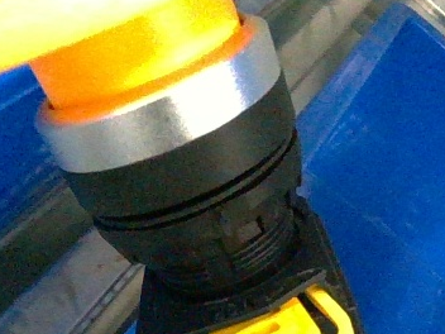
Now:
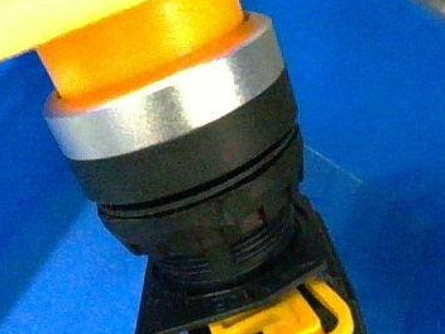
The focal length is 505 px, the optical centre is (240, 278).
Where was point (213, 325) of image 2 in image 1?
moved
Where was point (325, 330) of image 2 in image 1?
moved
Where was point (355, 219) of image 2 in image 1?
out of view
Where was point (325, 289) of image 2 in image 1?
moved
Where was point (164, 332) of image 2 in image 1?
on the gripper
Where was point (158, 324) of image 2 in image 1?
on the gripper
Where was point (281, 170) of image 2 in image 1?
on the gripper
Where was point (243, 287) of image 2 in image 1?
moved
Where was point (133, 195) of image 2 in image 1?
on the gripper
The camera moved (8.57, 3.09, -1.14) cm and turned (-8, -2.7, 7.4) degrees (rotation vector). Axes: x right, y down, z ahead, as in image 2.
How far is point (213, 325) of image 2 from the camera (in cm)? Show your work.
Same point in image 1: it moved, so can't triangulate
Estimated depth ≈ 6.9 cm
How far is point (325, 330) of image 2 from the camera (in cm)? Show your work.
Same point in image 1: it moved, so can't triangulate
Estimated depth ≈ 6.9 cm
